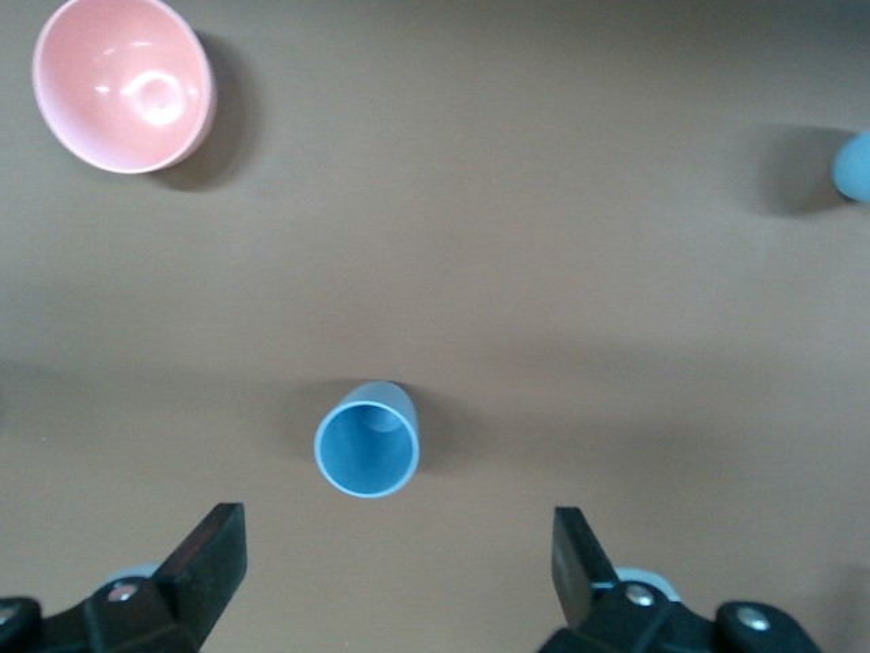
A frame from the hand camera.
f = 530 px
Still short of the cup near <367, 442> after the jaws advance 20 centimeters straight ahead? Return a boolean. True
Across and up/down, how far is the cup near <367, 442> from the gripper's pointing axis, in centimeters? Left: 5 centimeters; down: 8 centimeters.
